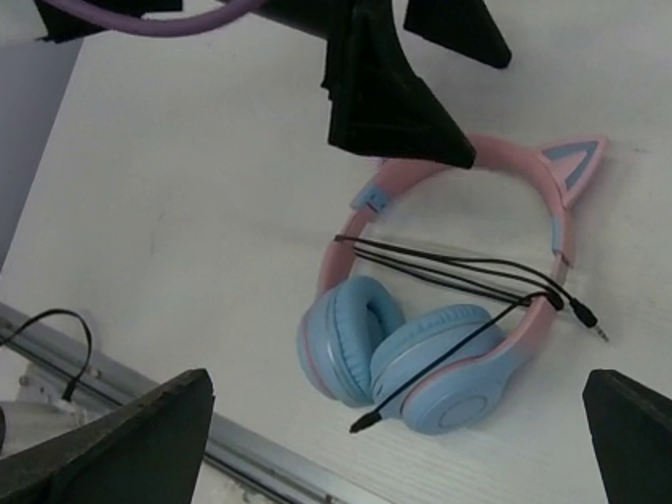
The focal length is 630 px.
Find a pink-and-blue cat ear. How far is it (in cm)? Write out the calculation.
Pixel: (573, 159)
Edges: (554, 177), (602, 154)
Apparent size = sqrt((602 - 554)^2 + (177 - 154)^2) = 53 px
True size: about 3.2 cm
Distance from the camera = focal length * true size / apparent size = 630 * 3.2 / 53 = 38.0 cm
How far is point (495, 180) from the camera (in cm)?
44.6
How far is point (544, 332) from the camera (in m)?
0.380
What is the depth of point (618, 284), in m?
0.389
